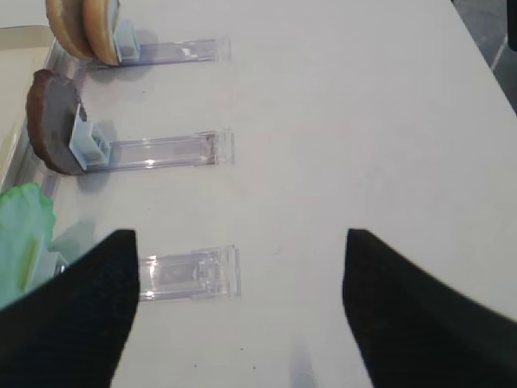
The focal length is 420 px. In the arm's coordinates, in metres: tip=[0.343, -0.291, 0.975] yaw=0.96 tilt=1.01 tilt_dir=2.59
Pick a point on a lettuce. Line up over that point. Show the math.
Lettuce: at (9, 244)
Spot straight below the gripper: (265, 383)
Gap right in the image ~ -0.163 m
Gap up in the image ~ 0.073 m
Image right, in the arm's axes = (cos(yaw), sin(yaw)) = (cos(0.96), sin(0.96)) = (0.574, 0.819)
Image up, in the arm's axes = (-sin(yaw), cos(yaw)) = (-0.819, 0.574)
Move = gap right * image right + gap up * image up = -0.163 * (0.574, 0.819) + 0.073 * (-0.819, 0.574) = (-0.153, -0.092) m
Goal = tip + move = (0.343, -0.291) + (-0.153, -0.092) = (0.190, -0.383) m
Length of the move = sqrt((-0.153)**2 + (-0.092)**2) = 0.179 m
Already lined up (within 0.02 m)? 0.179 >= 0.02, so no
